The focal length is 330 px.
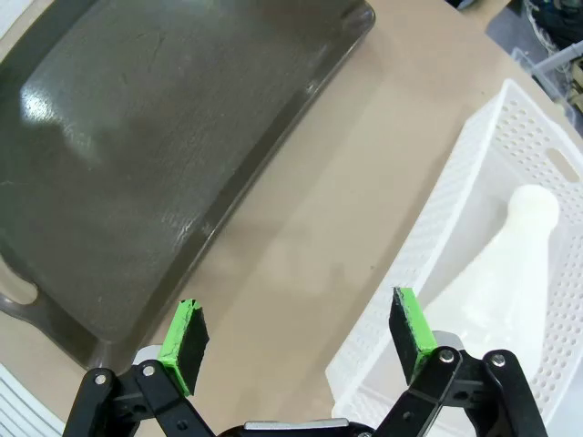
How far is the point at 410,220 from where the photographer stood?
0.27 m

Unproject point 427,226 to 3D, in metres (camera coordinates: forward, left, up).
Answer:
(0.232, -0.100, 0.001)

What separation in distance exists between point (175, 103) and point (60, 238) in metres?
0.15

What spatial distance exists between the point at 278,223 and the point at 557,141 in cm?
26.4

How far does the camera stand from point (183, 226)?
241mm

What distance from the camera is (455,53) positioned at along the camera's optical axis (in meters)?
0.29

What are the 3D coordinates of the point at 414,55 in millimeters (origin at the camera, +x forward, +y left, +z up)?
(285, -121, 171)

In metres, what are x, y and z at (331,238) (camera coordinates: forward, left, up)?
(0.257, -0.030, -0.009)

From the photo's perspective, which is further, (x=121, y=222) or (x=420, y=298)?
(x=420, y=298)

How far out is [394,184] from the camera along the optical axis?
0.27 metres

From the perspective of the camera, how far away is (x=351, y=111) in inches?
10.59

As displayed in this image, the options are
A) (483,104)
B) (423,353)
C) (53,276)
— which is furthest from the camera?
(483,104)

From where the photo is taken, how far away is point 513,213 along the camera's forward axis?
259 mm

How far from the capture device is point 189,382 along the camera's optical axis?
10.2 cm

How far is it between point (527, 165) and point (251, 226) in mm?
278

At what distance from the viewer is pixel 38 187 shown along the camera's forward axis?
22.3cm

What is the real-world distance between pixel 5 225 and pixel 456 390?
336 mm

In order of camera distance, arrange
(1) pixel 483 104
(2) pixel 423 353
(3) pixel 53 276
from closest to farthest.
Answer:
1. (2) pixel 423 353
2. (3) pixel 53 276
3. (1) pixel 483 104

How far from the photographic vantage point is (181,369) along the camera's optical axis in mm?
97

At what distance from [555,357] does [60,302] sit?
0.45 metres

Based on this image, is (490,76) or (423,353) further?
(490,76)

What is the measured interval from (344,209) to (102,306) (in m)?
0.21
